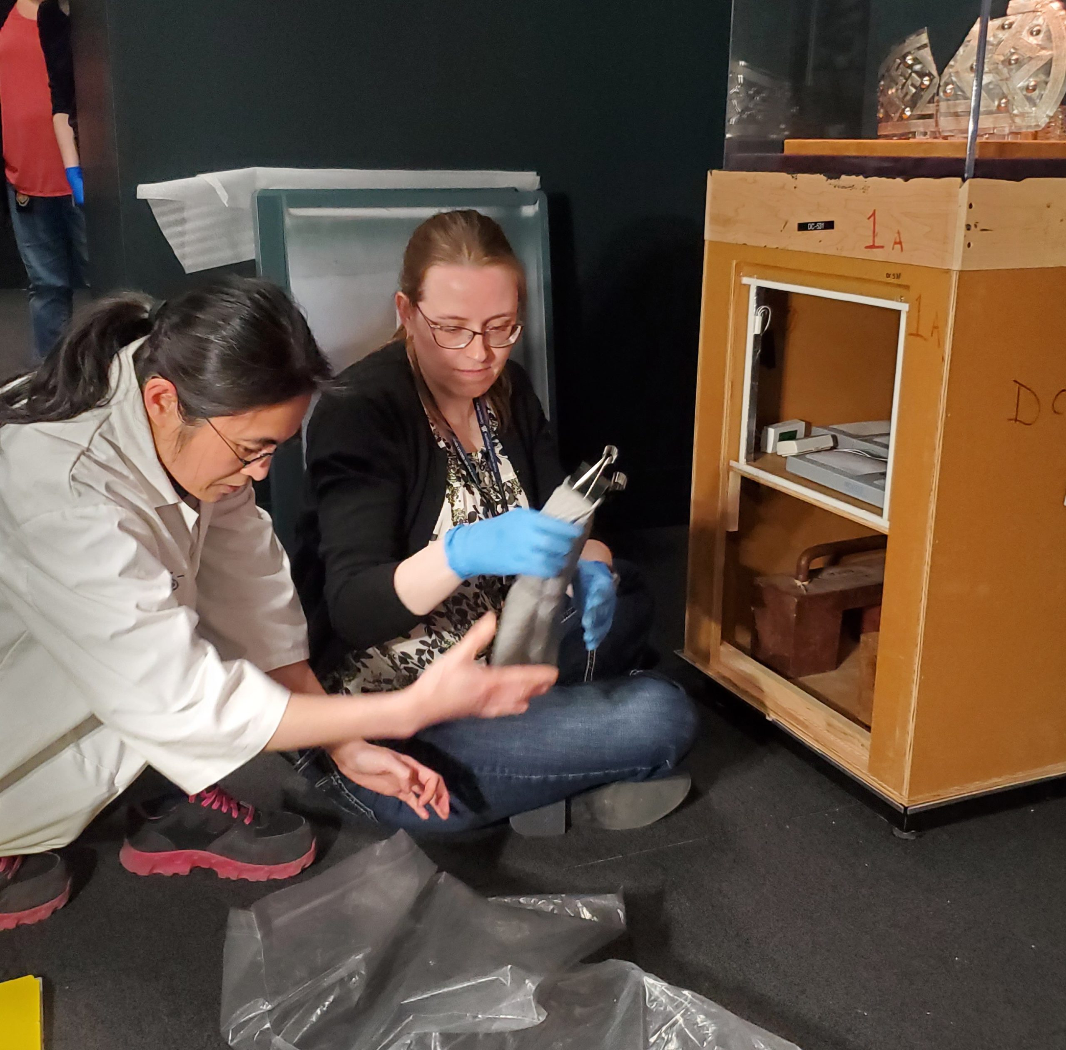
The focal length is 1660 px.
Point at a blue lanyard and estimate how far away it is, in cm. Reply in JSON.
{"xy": [491, 463], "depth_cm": 251.6}
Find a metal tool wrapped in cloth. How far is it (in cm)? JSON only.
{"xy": [549, 596], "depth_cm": 223.3}
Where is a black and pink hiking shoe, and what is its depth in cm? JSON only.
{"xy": [219, 839], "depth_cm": 241.2}
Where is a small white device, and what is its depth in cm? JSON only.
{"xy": [805, 444], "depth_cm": 276.6}
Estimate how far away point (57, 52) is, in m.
3.18
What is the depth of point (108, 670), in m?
2.04
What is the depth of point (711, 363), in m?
2.79
